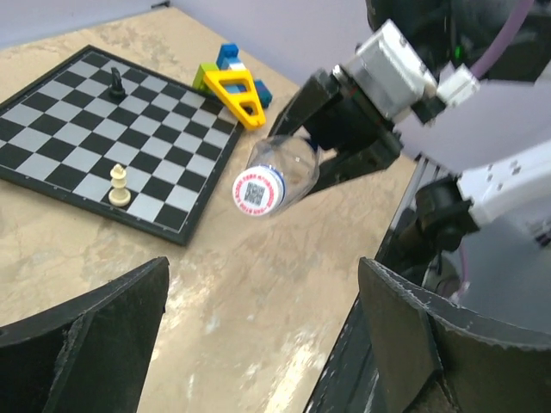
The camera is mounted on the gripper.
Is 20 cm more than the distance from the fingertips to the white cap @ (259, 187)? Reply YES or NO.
YES
